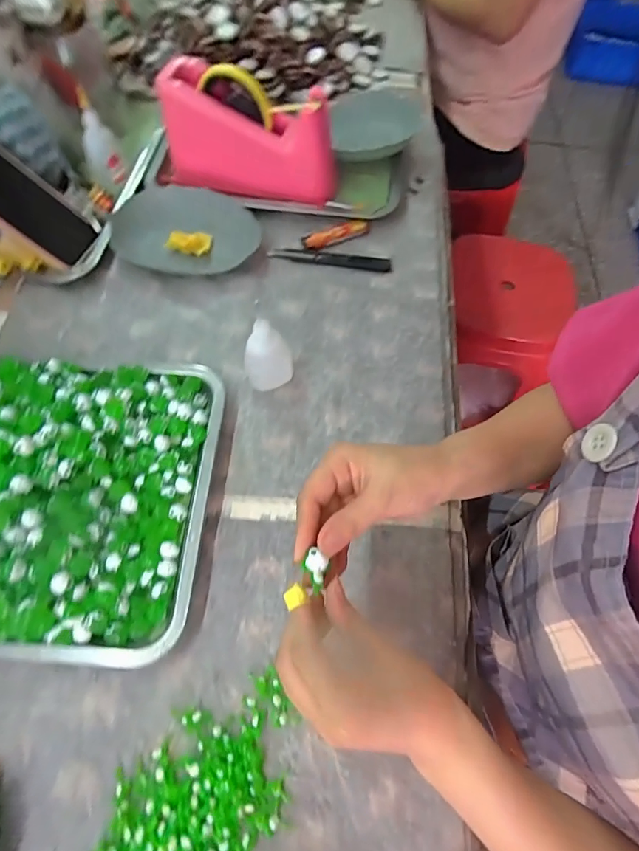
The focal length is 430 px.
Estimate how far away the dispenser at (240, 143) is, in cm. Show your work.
Edge pixels: (161, 113), (333, 150)
True size ≈ 20.0 cm
Size in pixels = √((333 - 161)² + (150 - 113)²) = 176 px
Depth = focal length · true size / size in pixels = 430 · 20.0 / 176 = 48.9 cm
